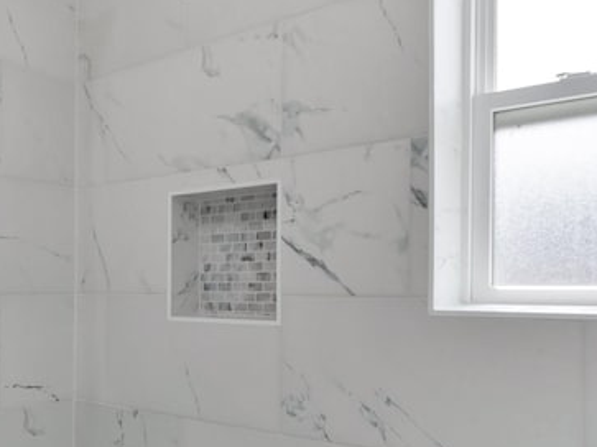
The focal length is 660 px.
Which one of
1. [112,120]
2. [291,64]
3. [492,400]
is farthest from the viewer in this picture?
[112,120]

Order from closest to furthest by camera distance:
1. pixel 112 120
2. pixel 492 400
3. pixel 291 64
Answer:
pixel 492 400
pixel 291 64
pixel 112 120

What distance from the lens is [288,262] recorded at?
58.4 inches

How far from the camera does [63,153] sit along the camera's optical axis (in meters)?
1.93

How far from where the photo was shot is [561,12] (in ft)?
4.24

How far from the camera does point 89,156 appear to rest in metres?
1.95

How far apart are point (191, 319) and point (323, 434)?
0.47 meters

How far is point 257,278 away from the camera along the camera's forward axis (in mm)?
1660

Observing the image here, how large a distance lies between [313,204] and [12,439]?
3.43ft

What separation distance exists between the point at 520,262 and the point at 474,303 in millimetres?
126

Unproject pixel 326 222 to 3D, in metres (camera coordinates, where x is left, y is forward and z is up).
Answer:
(-0.06, 1.42, 0.00)

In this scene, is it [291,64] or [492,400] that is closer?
[492,400]

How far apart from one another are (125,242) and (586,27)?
1.28 meters

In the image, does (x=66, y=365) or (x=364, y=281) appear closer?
(x=364, y=281)

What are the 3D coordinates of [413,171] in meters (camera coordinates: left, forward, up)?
(-0.23, 1.29, 0.10)

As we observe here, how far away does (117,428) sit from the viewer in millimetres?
1840

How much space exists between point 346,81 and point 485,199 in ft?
1.27

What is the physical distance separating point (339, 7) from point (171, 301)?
0.86 metres

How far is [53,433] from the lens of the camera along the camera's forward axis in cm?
190

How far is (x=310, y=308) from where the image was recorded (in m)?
1.45

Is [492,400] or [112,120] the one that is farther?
[112,120]

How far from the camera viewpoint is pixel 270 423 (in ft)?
4.94

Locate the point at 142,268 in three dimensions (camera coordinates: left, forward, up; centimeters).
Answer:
(42, 180, -12)
